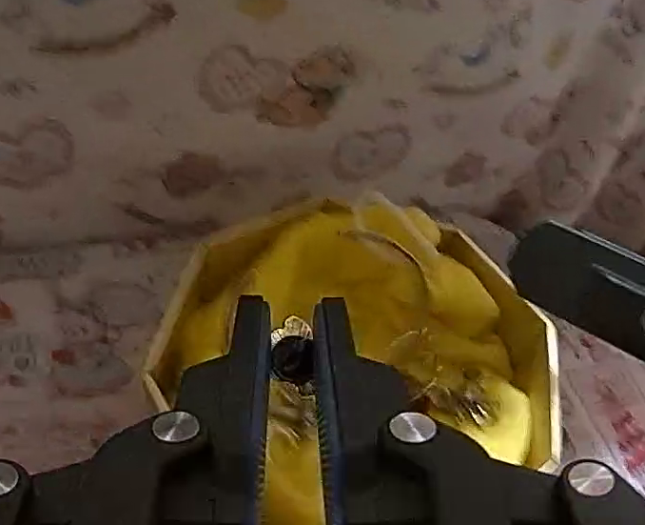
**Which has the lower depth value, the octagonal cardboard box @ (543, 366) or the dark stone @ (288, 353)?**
dark stone

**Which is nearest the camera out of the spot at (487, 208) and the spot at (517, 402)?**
spot at (517, 402)

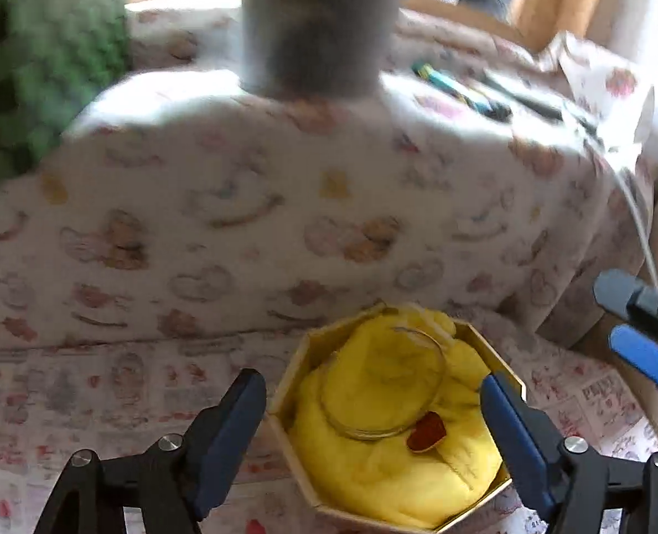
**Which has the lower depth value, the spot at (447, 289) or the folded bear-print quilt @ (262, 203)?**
folded bear-print quilt @ (262, 203)

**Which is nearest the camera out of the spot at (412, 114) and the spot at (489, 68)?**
spot at (412, 114)

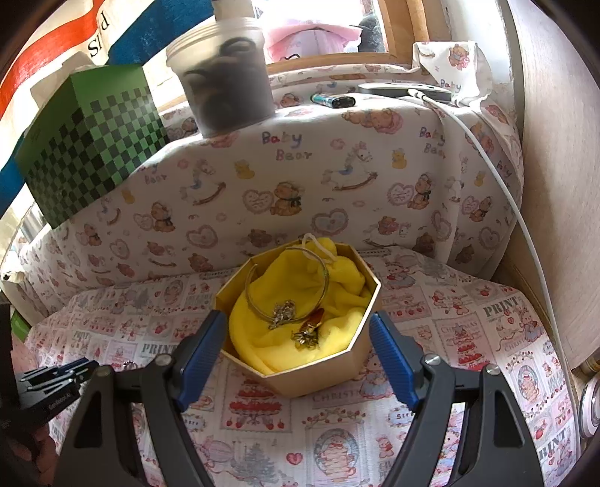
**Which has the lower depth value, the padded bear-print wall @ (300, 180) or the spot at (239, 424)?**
spot at (239, 424)

